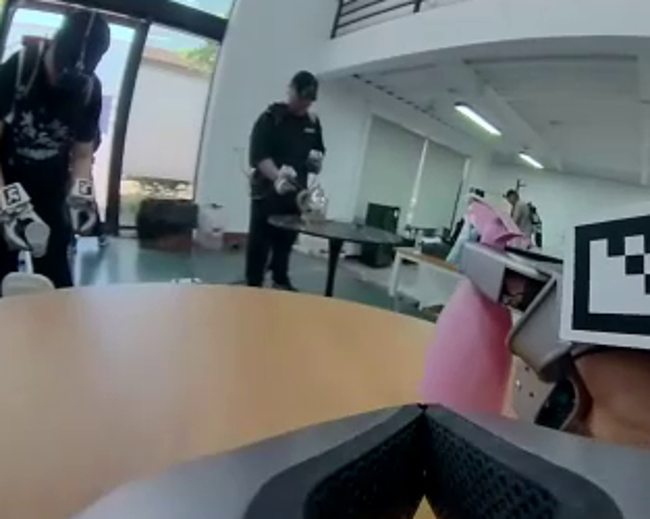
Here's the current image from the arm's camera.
Query: How far is point [349, 98] from where the picture was taken? Round it. Don't use digits.
Result: three hundred thirty-nine centimetres
Query: Compare point [524, 125] with point [478, 50]: which one is closer to the camera?
Result: point [478, 50]
Query: What's the as-the-crow-flies distance from point [524, 125] to point [474, 106]? Round it. Don't use digits.
Result: seventy-one centimetres
Query: For this image, is point [196, 144] less than 400 centimetres away from the camera? Return a boolean.
Result: true
